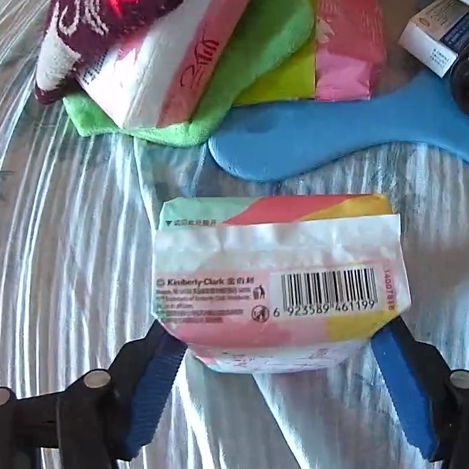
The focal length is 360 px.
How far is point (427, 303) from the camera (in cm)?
16.6
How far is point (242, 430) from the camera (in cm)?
14.5
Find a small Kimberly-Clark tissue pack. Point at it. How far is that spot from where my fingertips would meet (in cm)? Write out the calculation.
Where the fingertips would meet: at (274, 311), depth: about 13.1 cm
Small Kimberly-Clark tissue pack: at (281, 284), depth: about 8.6 cm
Forward = object depth - fingertip depth = 8.6 - 13.1 = -4.5 cm
Right of the fingertips: about 0.2 cm
Down from the fingertips: about -1.9 cm
Total distance = sqrt(forward^2 + right^2 + down^2) = sqrt((-4.5)^2 + 0.2^2 + (-1.9)^2) = 4.9 cm
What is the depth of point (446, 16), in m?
0.194
